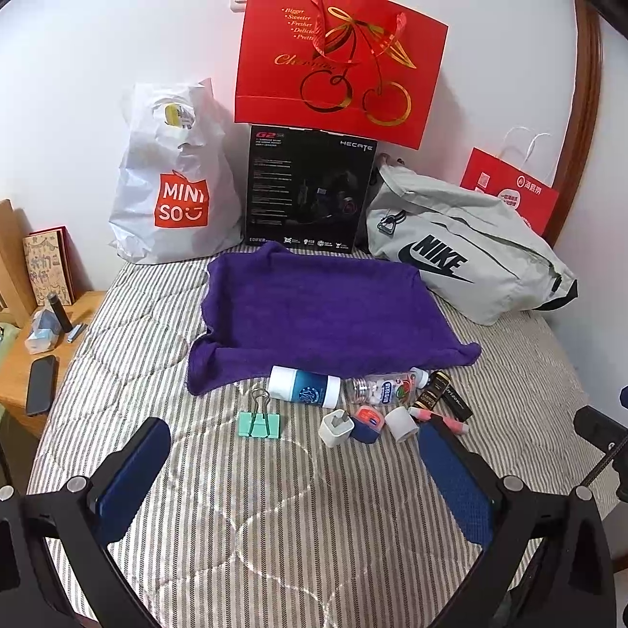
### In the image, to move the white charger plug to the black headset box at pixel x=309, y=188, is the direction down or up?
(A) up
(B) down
A

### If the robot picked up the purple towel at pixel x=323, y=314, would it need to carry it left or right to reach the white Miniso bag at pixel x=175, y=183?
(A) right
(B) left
B

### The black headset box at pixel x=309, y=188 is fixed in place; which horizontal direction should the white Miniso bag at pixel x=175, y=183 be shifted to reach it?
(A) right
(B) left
A

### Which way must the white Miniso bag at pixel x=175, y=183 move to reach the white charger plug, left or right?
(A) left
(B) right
B

